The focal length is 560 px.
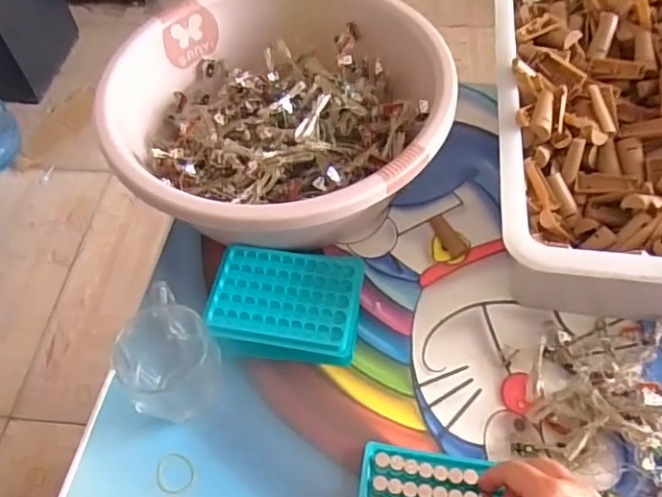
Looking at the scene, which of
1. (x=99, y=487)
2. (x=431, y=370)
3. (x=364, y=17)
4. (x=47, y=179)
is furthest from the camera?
(x=47, y=179)

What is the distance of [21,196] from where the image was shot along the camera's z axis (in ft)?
4.245

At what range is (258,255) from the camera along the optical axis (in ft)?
1.686

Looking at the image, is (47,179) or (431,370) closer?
(431,370)

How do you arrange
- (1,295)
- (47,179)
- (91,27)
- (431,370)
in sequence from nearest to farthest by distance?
(431,370)
(1,295)
(47,179)
(91,27)

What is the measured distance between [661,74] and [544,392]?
314 mm

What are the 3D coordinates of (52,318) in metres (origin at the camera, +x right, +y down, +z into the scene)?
(-0.564, 0.142, 1.129)

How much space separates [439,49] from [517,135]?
0.388 feet

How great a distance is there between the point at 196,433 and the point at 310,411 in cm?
9.5

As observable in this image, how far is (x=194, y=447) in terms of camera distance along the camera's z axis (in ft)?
1.506

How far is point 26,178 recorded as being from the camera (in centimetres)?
132.3

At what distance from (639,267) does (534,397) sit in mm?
136

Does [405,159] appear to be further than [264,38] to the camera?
No

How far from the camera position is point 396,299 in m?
0.535

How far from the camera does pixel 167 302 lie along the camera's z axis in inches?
18.26

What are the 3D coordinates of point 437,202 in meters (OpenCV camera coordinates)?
(0.113, -0.049, 0.598)

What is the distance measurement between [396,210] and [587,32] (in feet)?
0.870

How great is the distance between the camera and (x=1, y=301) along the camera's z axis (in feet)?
3.728

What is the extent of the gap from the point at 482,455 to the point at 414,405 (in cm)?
6.5

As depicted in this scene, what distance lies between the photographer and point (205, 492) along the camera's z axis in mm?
445

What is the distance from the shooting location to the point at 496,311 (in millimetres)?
525

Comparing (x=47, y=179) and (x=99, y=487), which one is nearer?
(x=99, y=487)

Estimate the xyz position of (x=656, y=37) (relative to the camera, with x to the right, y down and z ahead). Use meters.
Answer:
(0.325, -0.211, 0.563)
